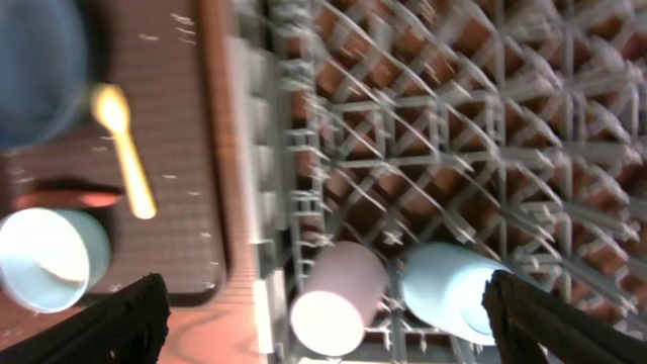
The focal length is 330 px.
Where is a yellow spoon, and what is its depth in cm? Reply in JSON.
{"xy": [111, 111], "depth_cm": 36.9}
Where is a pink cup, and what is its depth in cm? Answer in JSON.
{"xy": [336, 303], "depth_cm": 25.0}
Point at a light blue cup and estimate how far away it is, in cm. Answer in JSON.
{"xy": [43, 233], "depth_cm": 39.2}
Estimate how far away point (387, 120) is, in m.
0.316
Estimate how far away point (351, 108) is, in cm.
31.8
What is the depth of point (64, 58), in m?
0.378
